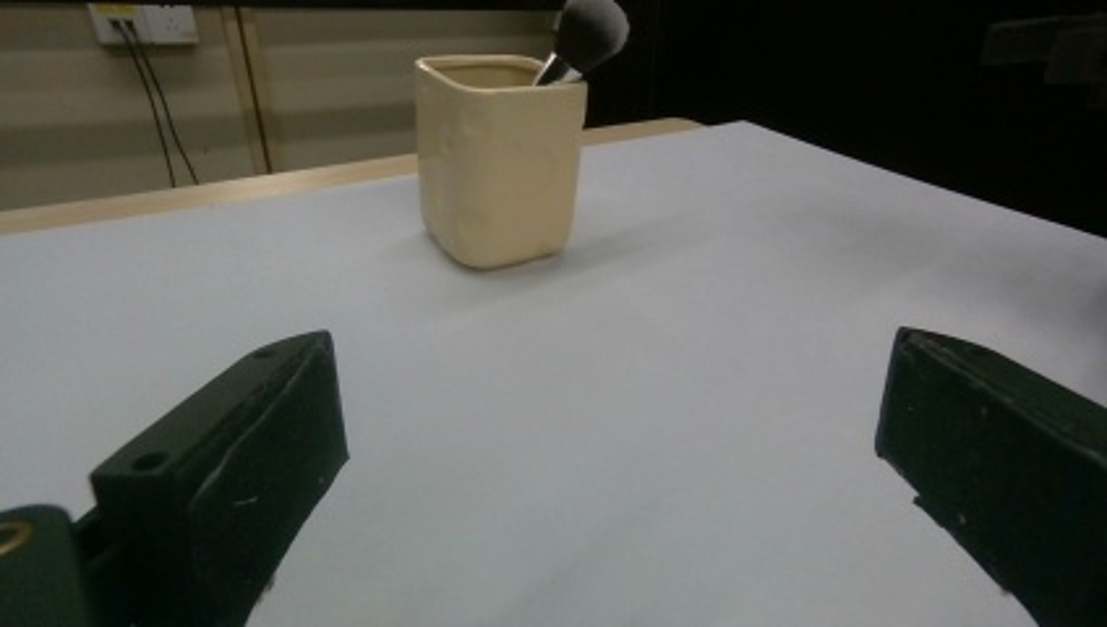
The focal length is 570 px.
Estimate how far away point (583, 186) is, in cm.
47.9
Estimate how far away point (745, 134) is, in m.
0.662
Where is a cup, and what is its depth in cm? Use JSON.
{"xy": [497, 124], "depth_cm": 29.3}
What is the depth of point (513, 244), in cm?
34.3
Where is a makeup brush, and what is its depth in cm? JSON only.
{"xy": [593, 30], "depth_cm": 29.7}
